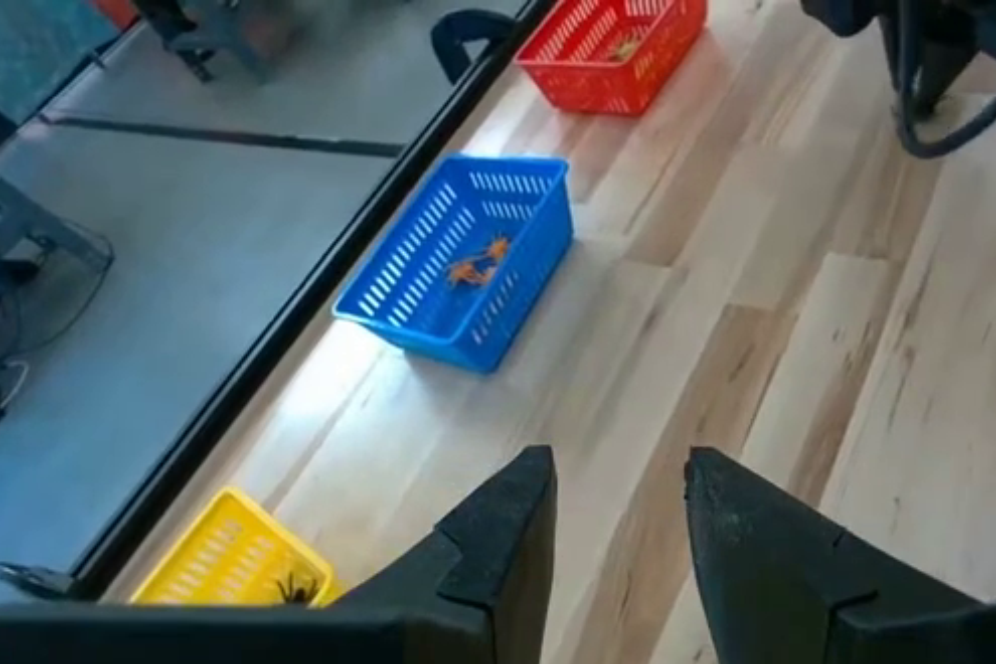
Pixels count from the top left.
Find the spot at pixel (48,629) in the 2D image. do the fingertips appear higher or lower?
Higher
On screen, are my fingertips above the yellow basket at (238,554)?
Yes
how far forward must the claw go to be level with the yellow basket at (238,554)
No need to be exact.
Roughly 223 mm
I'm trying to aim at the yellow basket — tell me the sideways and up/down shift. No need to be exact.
204 mm to the left, 177 mm down
